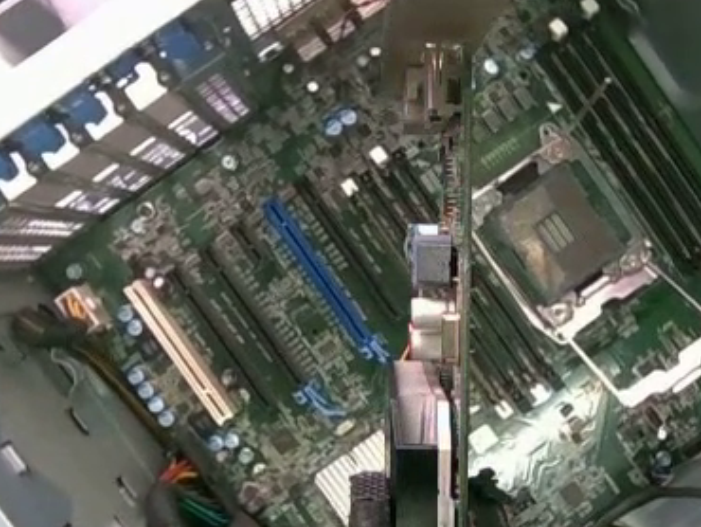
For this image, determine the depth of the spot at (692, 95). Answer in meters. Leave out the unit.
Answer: 0.371
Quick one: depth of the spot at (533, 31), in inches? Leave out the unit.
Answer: 15.5
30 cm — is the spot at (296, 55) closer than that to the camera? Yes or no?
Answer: no
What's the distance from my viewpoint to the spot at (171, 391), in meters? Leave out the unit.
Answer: 0.399
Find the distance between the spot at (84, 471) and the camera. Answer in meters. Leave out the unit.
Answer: 0.323
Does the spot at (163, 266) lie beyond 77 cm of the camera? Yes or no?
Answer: no
